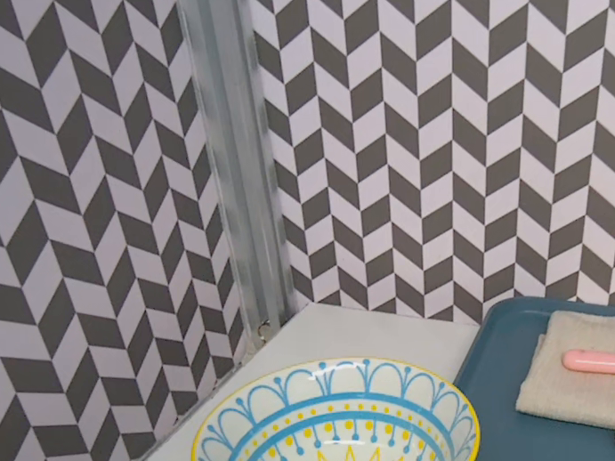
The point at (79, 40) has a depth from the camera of 41 cm.
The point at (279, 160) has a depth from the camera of 53 cm.
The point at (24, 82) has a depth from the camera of 38 cm.
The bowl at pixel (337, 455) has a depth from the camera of 31 cm.
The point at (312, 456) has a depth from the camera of 31 cm.
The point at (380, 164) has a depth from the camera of 49 cm.
